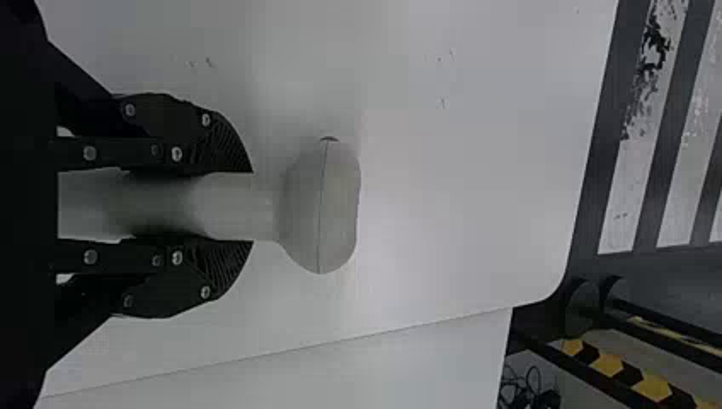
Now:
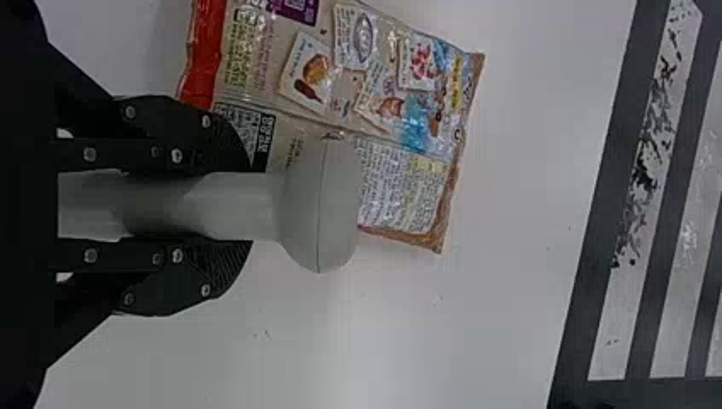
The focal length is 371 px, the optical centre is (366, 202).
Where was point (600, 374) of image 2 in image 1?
[609, 247]
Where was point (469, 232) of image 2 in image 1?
out of view
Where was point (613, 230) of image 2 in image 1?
[624, 99]
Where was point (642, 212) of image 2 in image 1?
[654, 77]
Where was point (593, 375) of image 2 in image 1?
[603, 249]
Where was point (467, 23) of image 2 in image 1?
out of view
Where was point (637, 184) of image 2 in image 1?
[649, 46]
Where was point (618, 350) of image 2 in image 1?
[627, 223]
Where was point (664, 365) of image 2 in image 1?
[671, 233]
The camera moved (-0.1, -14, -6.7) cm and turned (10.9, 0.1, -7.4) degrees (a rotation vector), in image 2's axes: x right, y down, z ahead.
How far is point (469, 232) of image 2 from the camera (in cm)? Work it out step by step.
Match in image 1: out of view, so can't triangulate
Estimated depth ≈ 36.6 cm
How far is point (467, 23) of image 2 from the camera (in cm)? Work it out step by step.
Match in image 1: out of view, so can't triangulate
Estimated depth ≈ 34.3 cm
